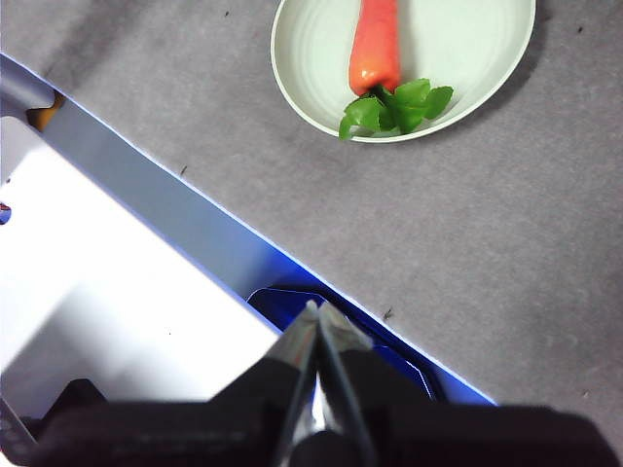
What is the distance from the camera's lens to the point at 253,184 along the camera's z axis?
1.203 ft

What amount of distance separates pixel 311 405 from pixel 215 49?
14.79 inches

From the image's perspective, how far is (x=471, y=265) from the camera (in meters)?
0.302

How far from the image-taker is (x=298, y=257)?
0.340m

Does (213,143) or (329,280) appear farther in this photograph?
(213,143)

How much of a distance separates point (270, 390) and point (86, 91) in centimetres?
45.9

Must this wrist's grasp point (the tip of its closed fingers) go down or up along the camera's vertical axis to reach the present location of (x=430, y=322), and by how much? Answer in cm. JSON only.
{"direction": "down", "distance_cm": 3.6}

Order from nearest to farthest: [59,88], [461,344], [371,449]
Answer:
[371,449], [461,344], [59,88]

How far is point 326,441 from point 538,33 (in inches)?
13.80

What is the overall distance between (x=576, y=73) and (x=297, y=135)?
210 millimetres

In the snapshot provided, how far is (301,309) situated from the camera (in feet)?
3.288

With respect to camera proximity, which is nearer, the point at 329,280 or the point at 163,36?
the point at 329,280

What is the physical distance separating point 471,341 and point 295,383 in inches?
9.22

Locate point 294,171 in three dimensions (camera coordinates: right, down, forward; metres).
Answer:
(-0.020, -0.050, 0.359)

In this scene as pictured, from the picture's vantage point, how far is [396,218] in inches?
12.82

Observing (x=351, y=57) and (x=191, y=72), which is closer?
(x=351, y=57)

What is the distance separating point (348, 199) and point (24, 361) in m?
0.336

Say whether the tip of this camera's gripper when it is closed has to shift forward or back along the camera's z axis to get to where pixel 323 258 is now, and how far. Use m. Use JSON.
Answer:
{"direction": "forward", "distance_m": 0.201}

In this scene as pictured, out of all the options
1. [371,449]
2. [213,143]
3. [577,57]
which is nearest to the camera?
[371,449]

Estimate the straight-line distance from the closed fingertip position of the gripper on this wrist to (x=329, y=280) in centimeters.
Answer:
19.6

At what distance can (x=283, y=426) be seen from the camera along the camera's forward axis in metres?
0.075

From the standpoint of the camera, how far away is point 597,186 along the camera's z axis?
0.291m

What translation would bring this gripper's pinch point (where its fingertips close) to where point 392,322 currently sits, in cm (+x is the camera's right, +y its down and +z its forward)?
(5.2, 3.8, 17.5)

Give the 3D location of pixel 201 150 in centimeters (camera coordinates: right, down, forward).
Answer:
(-10.5, -7.3, 38.9)

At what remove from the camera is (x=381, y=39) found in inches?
12.61

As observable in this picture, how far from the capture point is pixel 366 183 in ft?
1.112

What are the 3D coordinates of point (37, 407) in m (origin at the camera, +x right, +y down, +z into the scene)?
(-0.253, 0.157, 0.394)
